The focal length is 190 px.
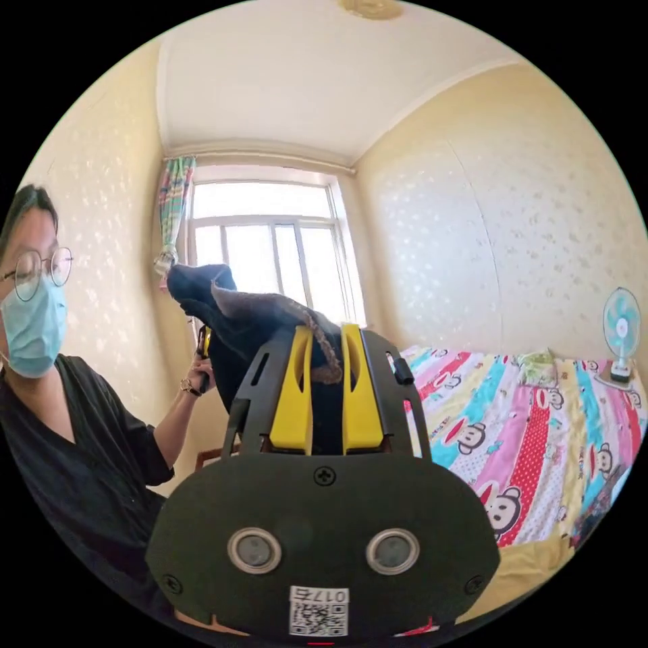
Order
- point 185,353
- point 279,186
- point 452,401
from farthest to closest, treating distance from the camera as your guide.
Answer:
point 279,186
point 185,353
point 452,401

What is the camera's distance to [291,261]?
6.655ft

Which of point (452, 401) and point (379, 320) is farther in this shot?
point (379, 320)

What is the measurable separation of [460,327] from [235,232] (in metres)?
2.423

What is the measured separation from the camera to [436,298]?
163.0 centimetres

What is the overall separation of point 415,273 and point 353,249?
2.549 feet

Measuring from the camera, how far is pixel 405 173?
150.1 cm

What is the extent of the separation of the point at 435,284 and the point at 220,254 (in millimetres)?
2156

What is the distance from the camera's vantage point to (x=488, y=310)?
1199mm

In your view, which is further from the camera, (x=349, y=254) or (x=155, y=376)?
(x=349, y=254)

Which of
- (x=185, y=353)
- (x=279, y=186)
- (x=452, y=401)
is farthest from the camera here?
(x=279, y=186)

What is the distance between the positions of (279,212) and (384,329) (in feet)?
6.277

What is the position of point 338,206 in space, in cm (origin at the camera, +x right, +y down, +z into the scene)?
(20.0, -161.4, 215.1)

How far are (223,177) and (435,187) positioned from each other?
7.445 feet

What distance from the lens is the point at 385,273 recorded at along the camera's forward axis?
2122 millimetres

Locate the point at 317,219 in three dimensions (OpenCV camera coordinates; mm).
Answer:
(-69, -1376, 2122)

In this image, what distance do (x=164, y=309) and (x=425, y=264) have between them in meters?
2.454

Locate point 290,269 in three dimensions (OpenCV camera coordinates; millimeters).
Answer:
(-362, -673, 2017)

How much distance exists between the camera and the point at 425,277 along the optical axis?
66.57 inches

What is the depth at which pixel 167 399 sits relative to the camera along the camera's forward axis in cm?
109.2

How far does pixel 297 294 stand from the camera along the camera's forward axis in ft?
6.694

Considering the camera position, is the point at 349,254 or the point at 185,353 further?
the point at 349,254

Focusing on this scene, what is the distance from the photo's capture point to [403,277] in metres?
1.918
